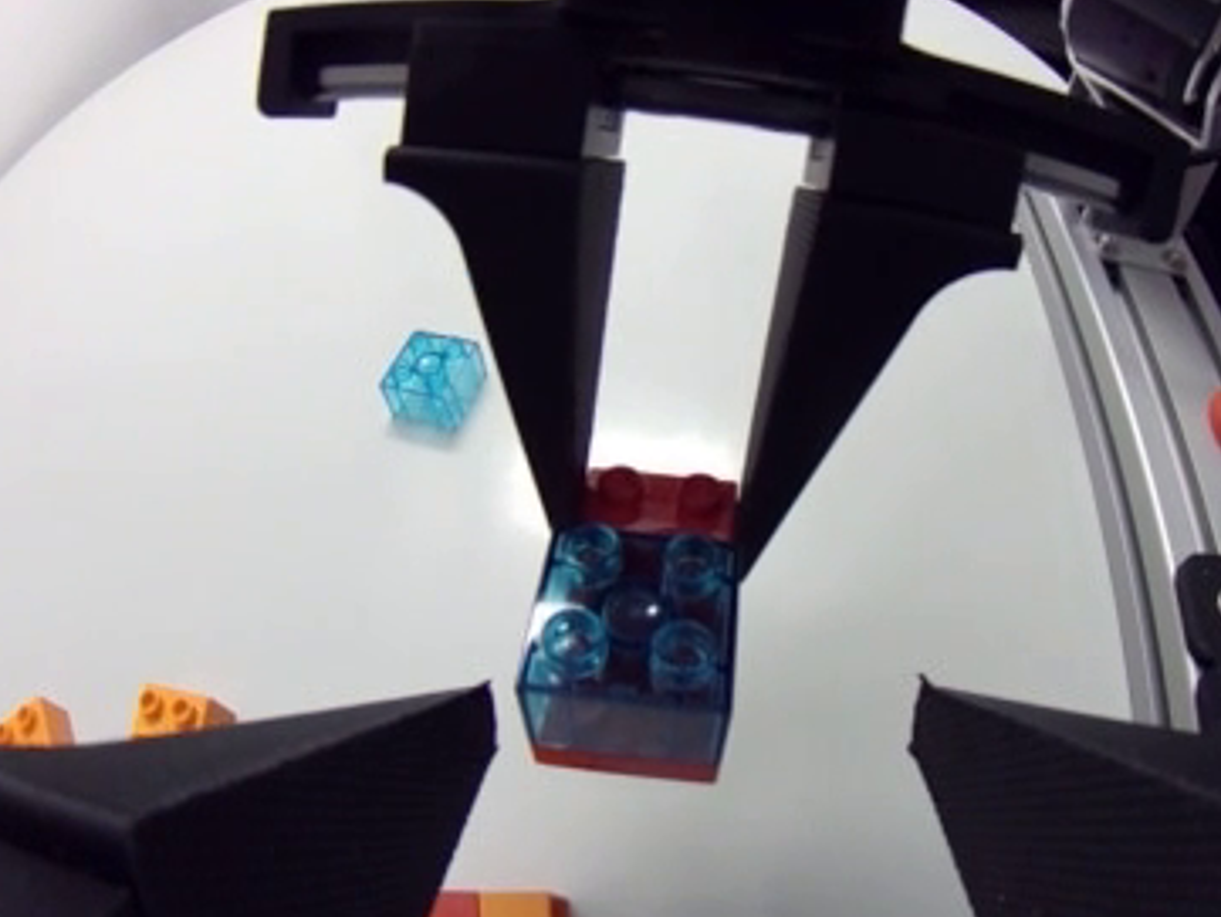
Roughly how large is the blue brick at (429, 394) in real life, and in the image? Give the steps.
Physical span ~ 3.6 cm
Edges: (420, 425), (446, 337)
Span in the image = sqrt((446 - 420)**2 + (425 - 337)**2) = 92 px
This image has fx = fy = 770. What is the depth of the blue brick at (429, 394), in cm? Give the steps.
Distance = focal length * physical span / span in the image = 770 * 3.6 / 92 = 30.1 cm
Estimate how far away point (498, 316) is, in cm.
11.5
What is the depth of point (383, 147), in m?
0.410
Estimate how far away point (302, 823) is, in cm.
6.1
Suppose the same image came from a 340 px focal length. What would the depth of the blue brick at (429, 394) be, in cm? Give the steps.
Distance = focal length * physical span / span in the image = 340 * 3.6 / 92 = 13.3 cm
